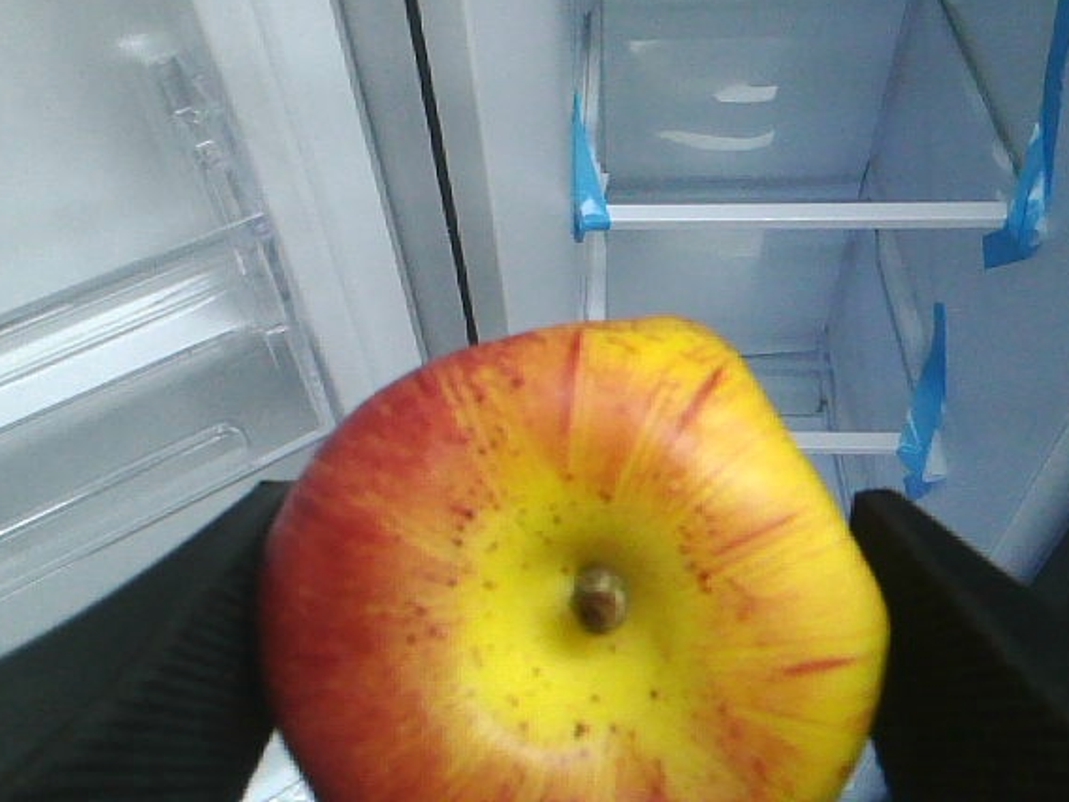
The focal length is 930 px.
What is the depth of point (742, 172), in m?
0.984
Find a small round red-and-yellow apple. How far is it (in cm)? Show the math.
Pixel: (576, 539)
Opposite edges: (268, 560), (862, 560)
Apparent span = 862 − 268 = 594 px
Physical span ≈ 6.0 cm
Depth = focal length × physical span / apparent span = 930 × 6.0 / 594 = 9.4 cm
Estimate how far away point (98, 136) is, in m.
0.266
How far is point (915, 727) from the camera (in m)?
0.095
